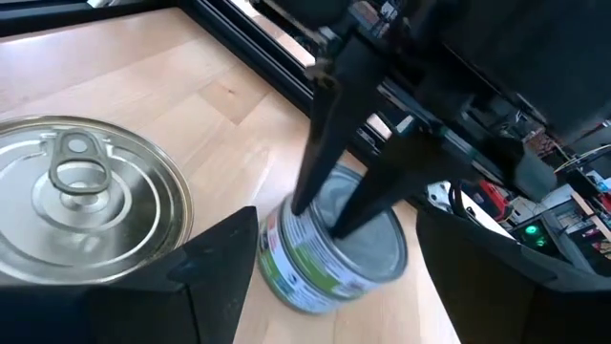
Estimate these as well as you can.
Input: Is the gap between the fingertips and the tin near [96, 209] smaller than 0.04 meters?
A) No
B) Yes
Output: A
